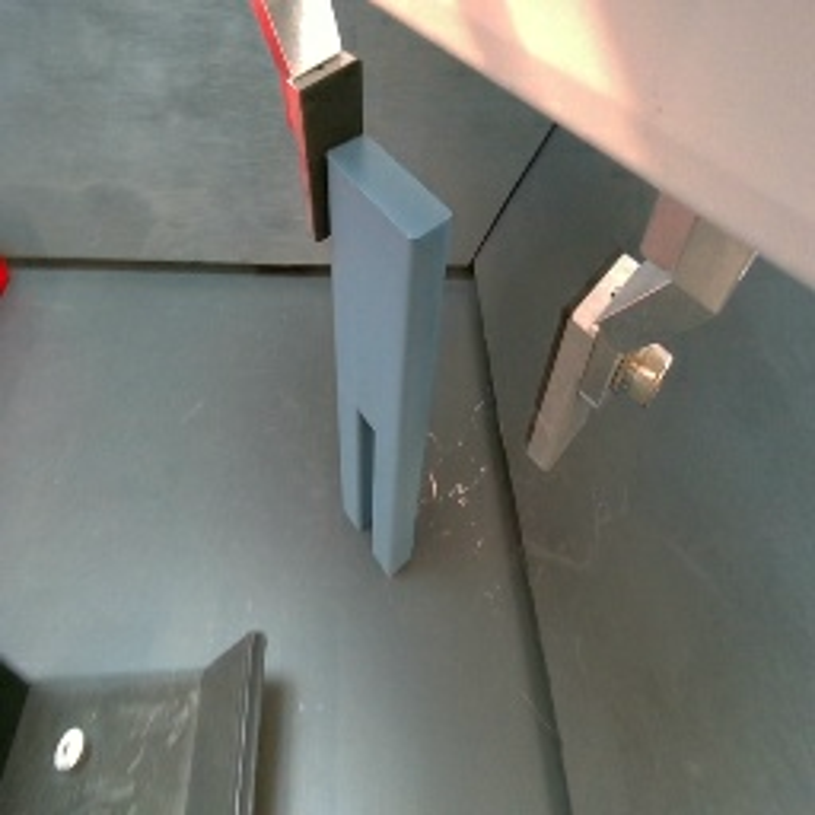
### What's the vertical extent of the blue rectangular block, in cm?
about 14.9 cm

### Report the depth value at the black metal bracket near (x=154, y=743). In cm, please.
about 19.6 cm

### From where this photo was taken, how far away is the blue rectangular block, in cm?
about 13.6 cm

